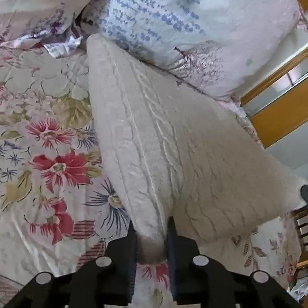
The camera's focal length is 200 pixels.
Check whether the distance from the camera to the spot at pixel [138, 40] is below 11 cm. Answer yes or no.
no
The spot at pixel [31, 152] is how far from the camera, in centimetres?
About 12.6 cm.
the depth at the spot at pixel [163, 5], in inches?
Approximately 9.2 in.
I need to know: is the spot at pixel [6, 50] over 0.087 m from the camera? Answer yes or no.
yes
